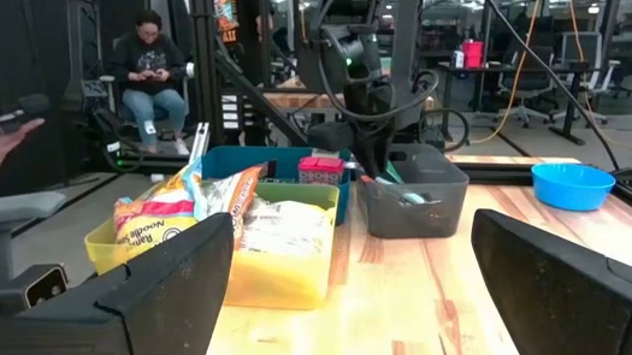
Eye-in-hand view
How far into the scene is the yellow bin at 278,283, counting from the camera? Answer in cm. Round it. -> About 38 cm
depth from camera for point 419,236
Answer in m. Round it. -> About 0.52 m
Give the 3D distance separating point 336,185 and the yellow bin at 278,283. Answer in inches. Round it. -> About 9 in
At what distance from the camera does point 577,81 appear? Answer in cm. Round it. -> About 357 cm
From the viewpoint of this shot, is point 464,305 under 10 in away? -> No
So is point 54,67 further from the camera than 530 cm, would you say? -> No
